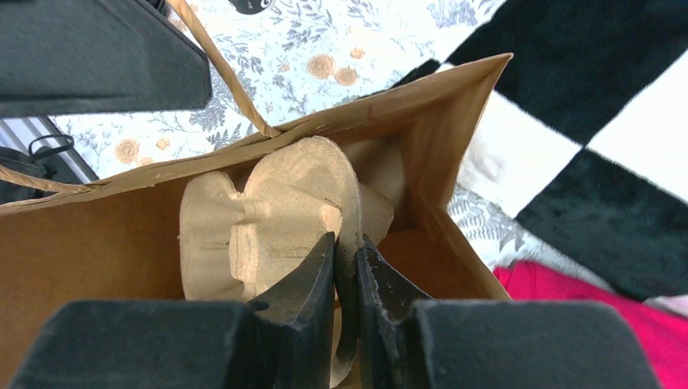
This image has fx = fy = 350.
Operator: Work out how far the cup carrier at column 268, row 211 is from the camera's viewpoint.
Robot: Somewhere near 0.146 m.
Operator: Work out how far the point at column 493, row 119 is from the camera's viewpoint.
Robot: Somewhere near 0.320 m.
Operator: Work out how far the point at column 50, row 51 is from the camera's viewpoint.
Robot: Somewhere near 0.073 m.
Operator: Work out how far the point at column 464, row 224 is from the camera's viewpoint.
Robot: Somewhere near 0.433 m.
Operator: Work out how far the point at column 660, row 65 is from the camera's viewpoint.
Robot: Somewhere near 0.263 m.
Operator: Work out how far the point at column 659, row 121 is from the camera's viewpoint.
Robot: Somewhere near 0.263 m.
